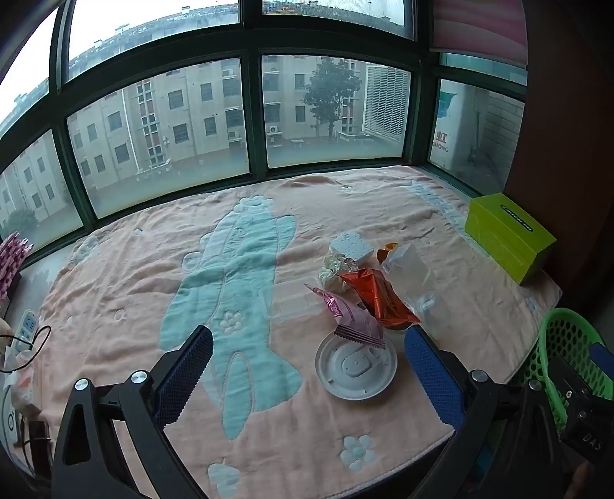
Depth of the white foam block at (351, 245) minus depth of the orange foil wrapper at (378, 293)? Tell me briefly. -> By about 0.153 metres.
camera-to-round plastic lid at (355, 367) minus camera-to-pink wrapper at (354, 320)? Answer in a sentence. -> The round plastic lid at (355, 367) sits 0.044 metres further back.
Looking at this photo, what's the depth of the spot at (232, 392)? Answer in a sentence. -> I'd say 0.239 metres.
The spot at (236, 346) or the pink blanket at (127, 268), farther from camera? Answer in a sentence. -> The pink blanket at (127, 268) is the farther one.
Report the depth value at the lime-green box at (508, 236). Tell me briefly. -> 0.347 metres.
What depth does the camera see the spot at (292, 175) at? Tell me briefly. -> 0.697 metres from the camera.
Is the spot at (436, 304) nearer than 0.36 metres to the camera or not? Answer yes or no. -> yes
depth of the spot at (103, 237)
Tell me briefly. -> Somewhere near 0.488 metres.
